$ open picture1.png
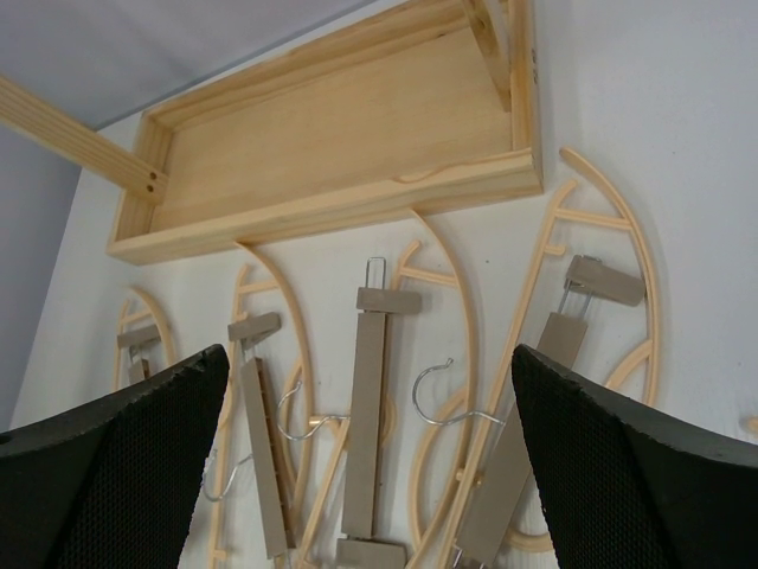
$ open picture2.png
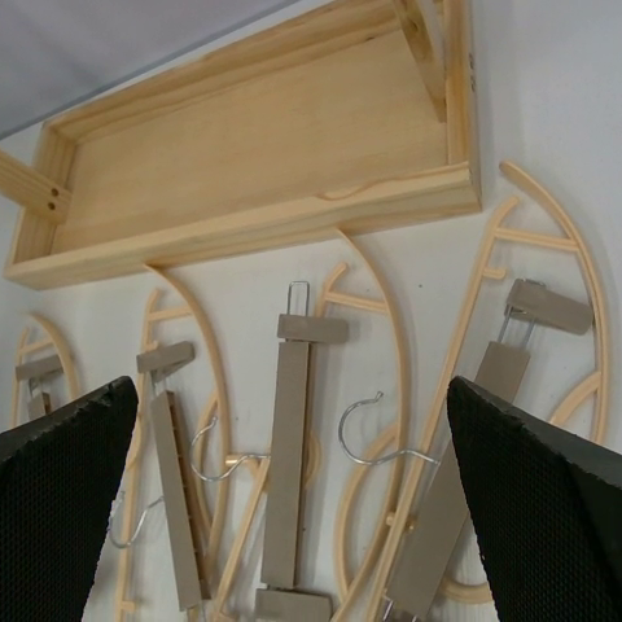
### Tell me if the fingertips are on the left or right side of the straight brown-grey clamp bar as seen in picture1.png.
left

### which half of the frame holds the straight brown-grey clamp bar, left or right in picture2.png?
right

